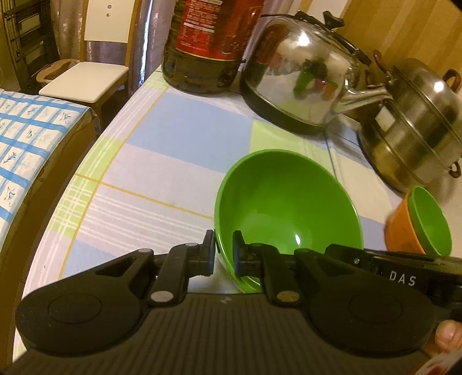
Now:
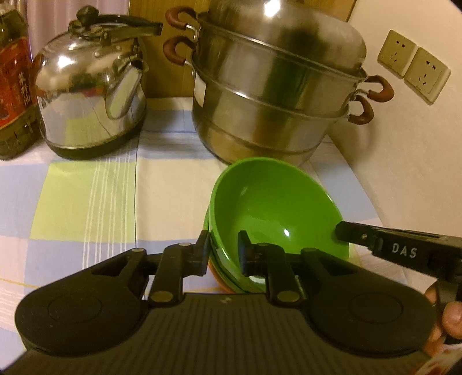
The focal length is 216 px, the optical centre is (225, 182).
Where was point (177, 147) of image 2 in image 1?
[351, 151]
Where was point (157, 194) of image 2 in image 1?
[349, 181]
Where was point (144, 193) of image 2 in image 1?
[342, 177]
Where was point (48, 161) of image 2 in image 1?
[250, 116]
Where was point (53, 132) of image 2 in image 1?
[274, 93]
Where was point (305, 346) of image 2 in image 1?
on the gripper
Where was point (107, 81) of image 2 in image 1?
[345, 85]
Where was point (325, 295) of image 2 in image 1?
on the gripper
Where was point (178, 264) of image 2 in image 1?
on the gripper
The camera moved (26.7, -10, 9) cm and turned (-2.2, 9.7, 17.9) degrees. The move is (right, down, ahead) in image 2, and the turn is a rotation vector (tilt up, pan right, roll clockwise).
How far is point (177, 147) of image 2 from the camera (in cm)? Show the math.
Same point in image 1: (351, 151)
Lens distortion: too large to triangulate
Depth ≈ 38.3 cm
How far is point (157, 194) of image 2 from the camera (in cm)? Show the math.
Same point in image 1: (349, 181)
Lens distortion: too large to triangulate
Depth ≈ 31.6 cm
